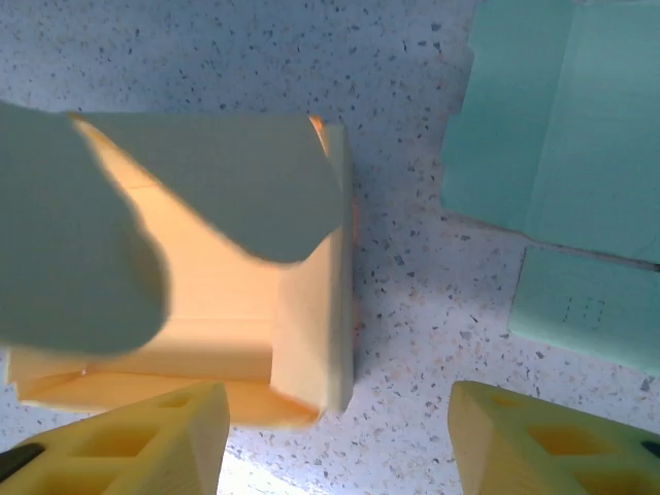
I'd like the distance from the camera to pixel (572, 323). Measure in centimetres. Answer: approximately 14.9 centimetres
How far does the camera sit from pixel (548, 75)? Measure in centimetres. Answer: approximately 15.9 centimetres
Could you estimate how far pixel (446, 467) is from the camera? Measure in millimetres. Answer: approximately 158 millimetres
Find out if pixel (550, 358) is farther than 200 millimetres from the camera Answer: no
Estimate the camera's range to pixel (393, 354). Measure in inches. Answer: approximately 6.6 inches
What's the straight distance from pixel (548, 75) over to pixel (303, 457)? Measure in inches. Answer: approximately 7.4 inches
